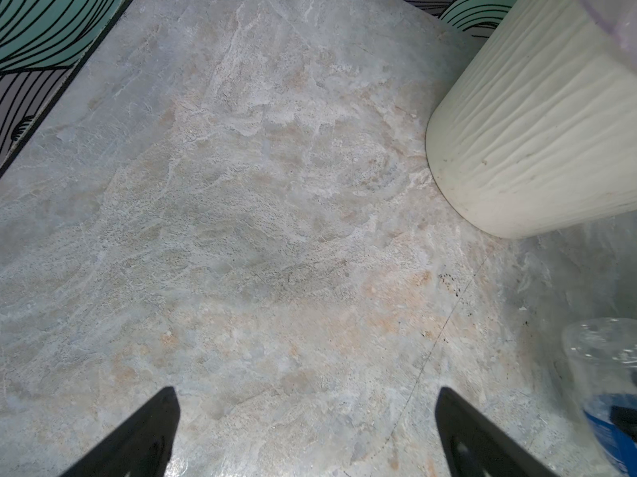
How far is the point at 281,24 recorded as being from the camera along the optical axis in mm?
378

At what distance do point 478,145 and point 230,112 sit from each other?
27.9cm

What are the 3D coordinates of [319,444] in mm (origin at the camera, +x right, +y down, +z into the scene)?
(0, 179, 243)

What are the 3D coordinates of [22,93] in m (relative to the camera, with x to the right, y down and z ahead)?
(-0.326, -0.150, 0.283)

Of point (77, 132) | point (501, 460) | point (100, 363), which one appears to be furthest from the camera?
point (77, 132)

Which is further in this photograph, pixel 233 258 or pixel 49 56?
pixel 49 56

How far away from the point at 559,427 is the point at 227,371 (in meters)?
0.374

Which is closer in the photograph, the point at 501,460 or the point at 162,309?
the point at 501,460

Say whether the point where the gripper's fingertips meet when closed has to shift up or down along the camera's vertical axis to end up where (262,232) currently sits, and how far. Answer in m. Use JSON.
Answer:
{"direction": "up", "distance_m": 0.059}

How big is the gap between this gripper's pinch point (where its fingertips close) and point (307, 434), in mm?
190

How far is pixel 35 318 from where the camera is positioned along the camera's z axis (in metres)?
0.213

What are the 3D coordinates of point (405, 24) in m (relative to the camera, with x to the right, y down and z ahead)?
(0.138, -0.322, 0.446)

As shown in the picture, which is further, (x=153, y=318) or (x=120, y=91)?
(x=120, y=91)

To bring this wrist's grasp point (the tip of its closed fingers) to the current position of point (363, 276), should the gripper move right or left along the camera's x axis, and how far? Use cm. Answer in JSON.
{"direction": "right", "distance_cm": 5.4}

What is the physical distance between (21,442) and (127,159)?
0.785 ft

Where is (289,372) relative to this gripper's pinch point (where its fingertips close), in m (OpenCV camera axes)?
(-0.024, 0.068, 0.161)

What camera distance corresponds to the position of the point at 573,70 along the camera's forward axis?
0.208 meters

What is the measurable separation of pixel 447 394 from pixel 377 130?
33.4 cm

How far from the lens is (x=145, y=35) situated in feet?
1.043

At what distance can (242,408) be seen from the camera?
0.771 feet

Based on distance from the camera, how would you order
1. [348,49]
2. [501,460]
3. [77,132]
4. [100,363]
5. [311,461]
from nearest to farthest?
1. [501,460]
2. [100,363]
3. [311,461]
4. [77,132]
5. [348,49]

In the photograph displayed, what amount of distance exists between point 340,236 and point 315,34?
283 mm

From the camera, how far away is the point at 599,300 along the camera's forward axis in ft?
1.254

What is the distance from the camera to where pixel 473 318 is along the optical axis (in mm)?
323

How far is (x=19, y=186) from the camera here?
238 mm

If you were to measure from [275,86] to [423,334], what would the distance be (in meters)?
0.333

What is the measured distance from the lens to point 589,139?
218 mm
